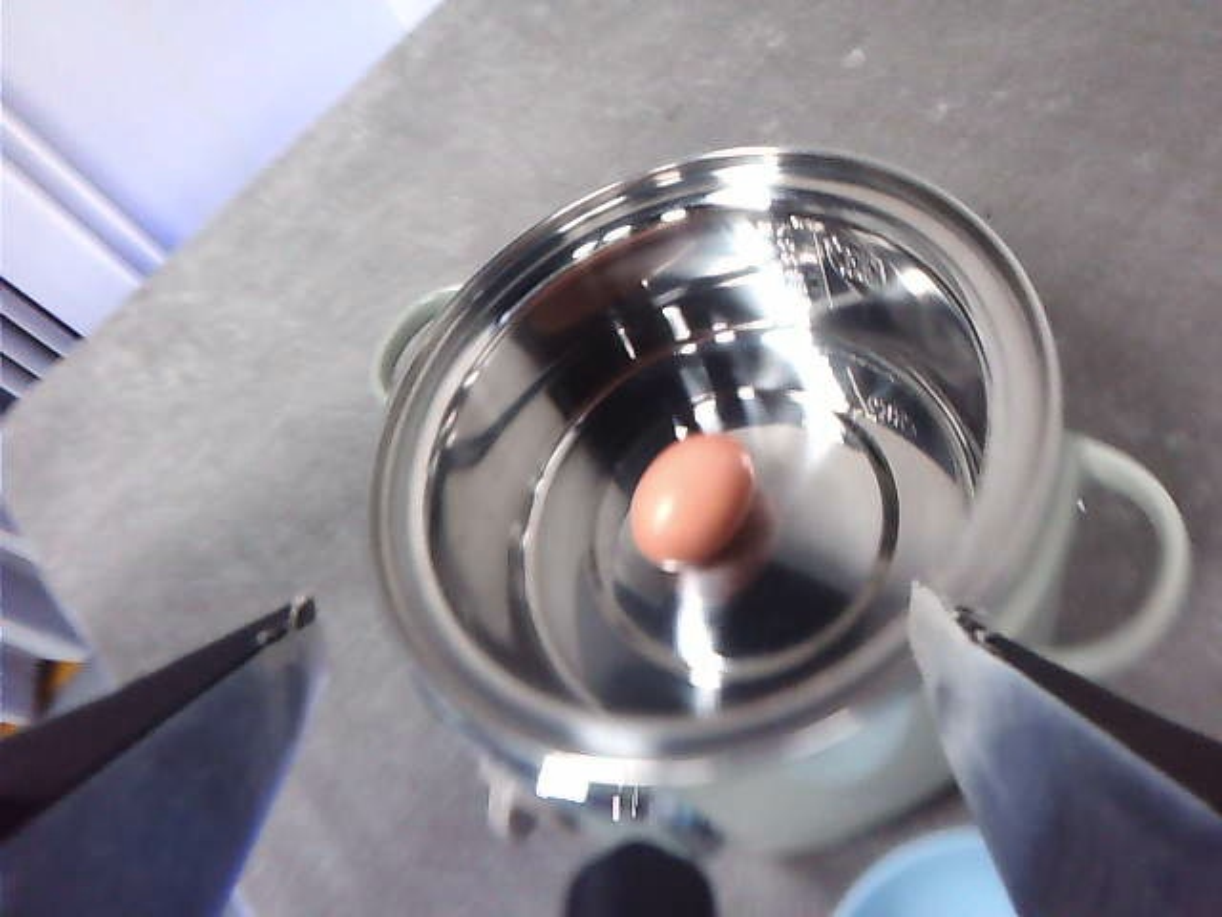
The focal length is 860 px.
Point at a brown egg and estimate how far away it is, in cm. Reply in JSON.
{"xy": [694, 495], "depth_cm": 32.4}
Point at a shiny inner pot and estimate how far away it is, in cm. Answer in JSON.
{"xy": [774, 325], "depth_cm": 35.7}
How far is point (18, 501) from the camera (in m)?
0.618
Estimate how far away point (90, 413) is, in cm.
64.0
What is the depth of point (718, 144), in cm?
54.8
